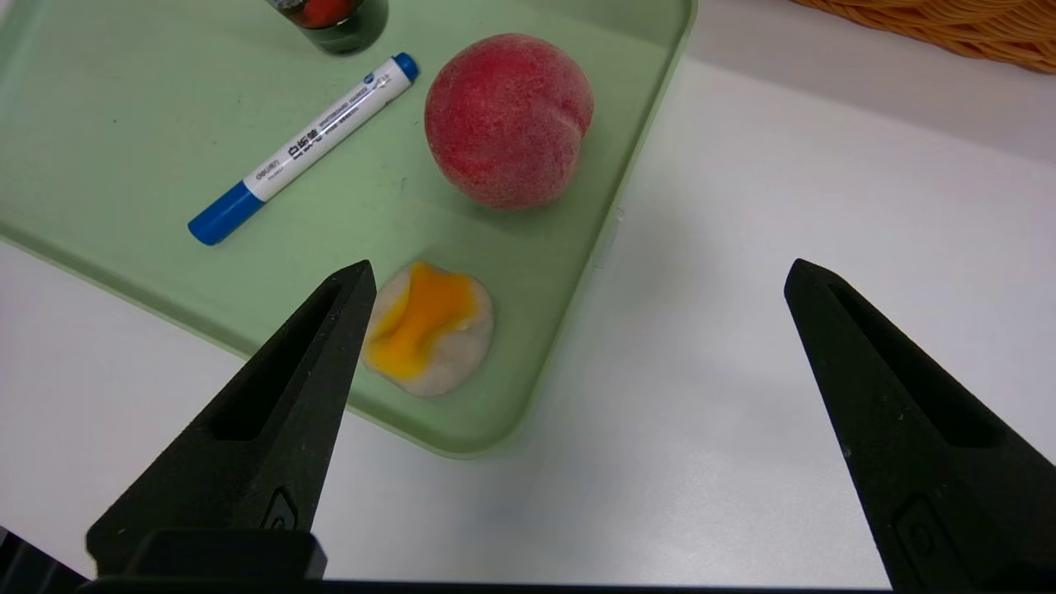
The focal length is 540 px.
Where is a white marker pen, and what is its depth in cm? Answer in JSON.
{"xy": [390, 79], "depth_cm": 27.2}
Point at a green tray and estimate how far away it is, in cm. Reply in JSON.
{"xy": [159, 91], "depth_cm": 30.7}
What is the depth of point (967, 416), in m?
0.072
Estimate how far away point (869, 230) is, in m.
0.246
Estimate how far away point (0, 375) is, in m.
0.299
